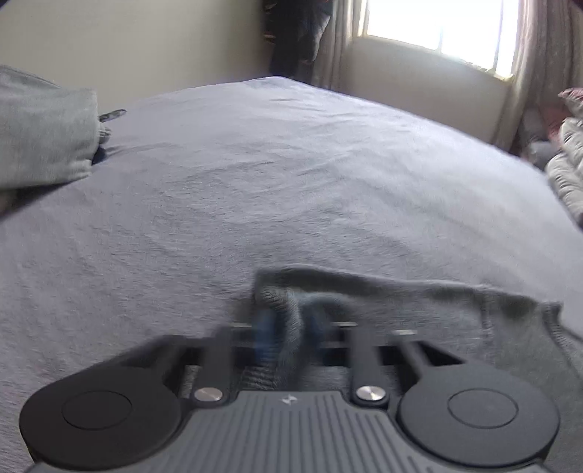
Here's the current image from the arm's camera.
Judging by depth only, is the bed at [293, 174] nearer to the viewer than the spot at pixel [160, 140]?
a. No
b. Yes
b. Yes
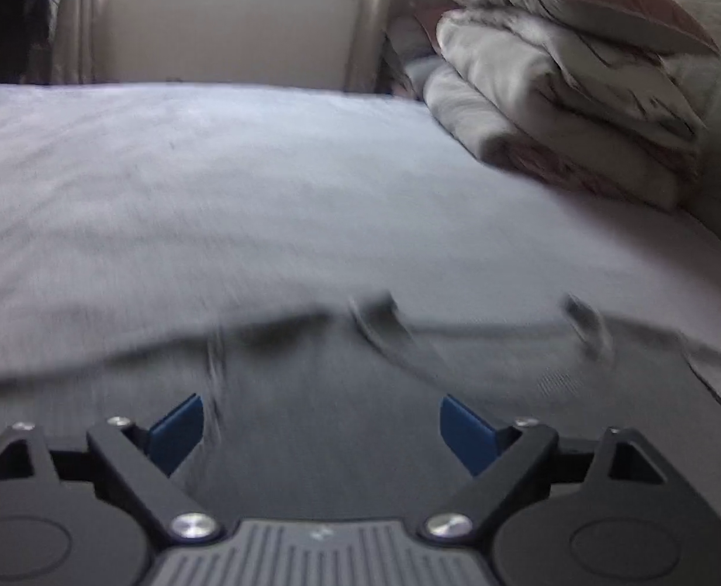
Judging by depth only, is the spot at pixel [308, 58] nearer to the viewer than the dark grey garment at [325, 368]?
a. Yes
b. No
b. No
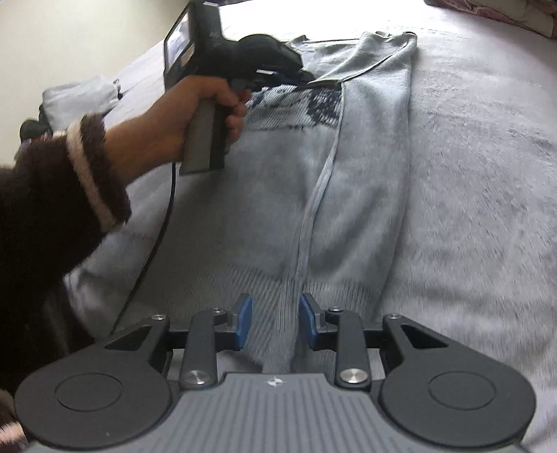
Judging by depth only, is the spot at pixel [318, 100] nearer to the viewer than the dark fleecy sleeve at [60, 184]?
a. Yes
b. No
b. No
